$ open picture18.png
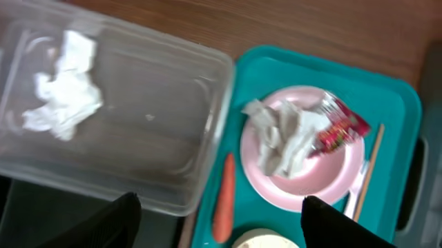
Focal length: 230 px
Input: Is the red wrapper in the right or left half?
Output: right
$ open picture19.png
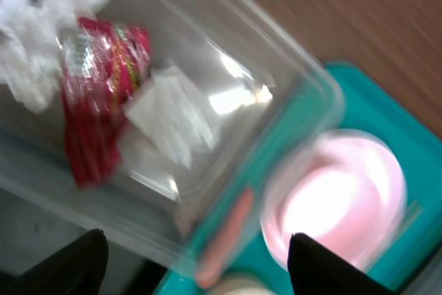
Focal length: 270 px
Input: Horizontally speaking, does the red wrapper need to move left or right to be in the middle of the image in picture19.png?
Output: right
